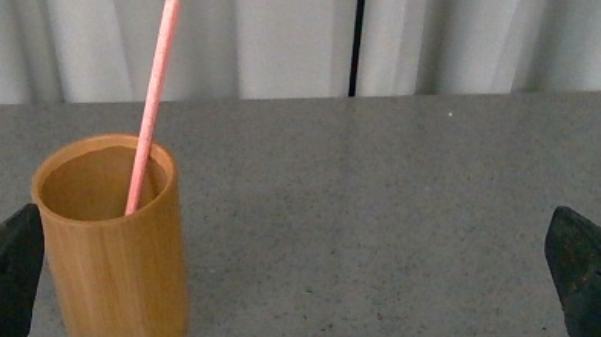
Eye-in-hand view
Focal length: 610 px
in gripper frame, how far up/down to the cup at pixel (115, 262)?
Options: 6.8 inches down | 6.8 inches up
6.8 inches down
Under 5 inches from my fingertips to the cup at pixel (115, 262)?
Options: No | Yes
No
